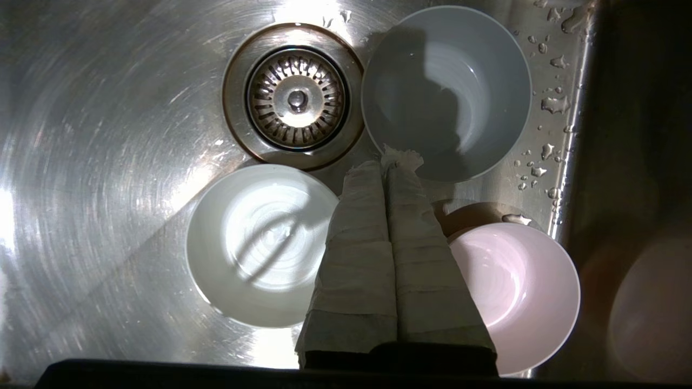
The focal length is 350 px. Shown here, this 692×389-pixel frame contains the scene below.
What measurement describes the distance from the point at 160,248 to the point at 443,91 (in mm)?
279

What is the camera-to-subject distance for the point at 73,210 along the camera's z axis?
28.6 cm

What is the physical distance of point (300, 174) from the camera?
264 mm

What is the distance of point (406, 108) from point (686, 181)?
0.190m

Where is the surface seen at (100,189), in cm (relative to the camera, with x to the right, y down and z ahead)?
(-20.5, -0.5, 28.5)

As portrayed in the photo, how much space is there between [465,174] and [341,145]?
105mm

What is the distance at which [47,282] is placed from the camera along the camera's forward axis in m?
0.295

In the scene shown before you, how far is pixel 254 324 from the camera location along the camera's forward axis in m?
0.257

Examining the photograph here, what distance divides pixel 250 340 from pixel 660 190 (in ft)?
1.105

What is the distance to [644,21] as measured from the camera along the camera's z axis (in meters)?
0.246

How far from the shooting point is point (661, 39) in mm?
233

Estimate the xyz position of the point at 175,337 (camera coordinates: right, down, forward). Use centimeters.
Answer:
(-15.4, 12.8, 30.9)

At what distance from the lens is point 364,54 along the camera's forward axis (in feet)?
0.934

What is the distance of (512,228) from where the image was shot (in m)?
0.289

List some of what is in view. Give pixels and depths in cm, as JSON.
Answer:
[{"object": "white bowl", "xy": [254, 243], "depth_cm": 29.8}, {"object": "pink bowl", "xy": [524, 292], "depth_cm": 32.2}, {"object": "grey-blue bowl", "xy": [476, 69], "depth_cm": 29.1}, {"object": "drain", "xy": [295, 98], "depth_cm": 28.9}]
